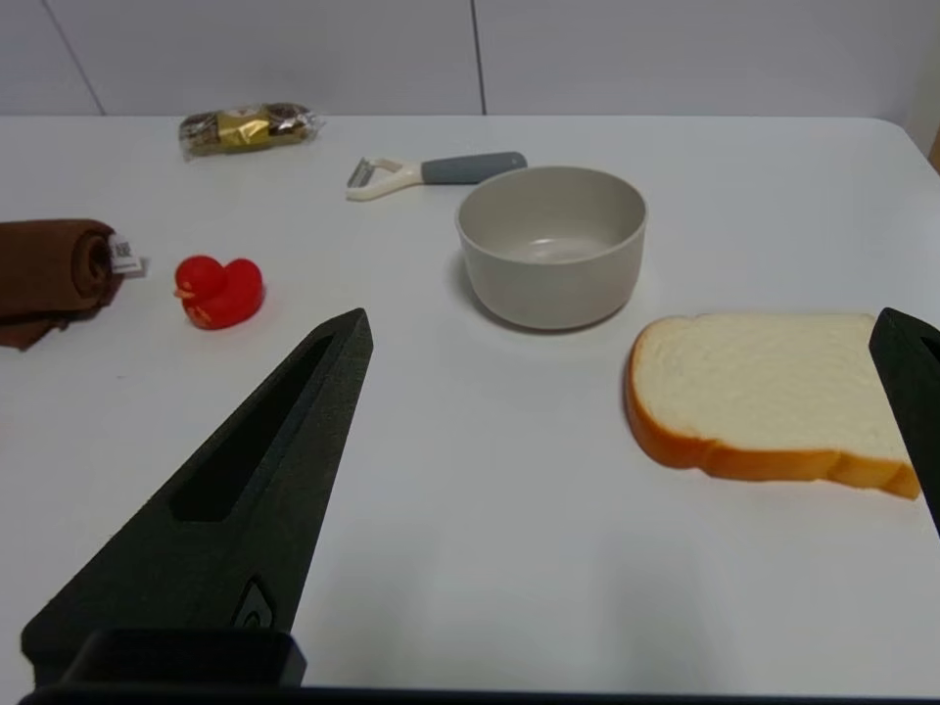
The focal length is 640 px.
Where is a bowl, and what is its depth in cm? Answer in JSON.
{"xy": [552, 244], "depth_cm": 44.1}
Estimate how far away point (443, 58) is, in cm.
61.2
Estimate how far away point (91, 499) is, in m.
0.300
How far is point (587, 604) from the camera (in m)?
0.258
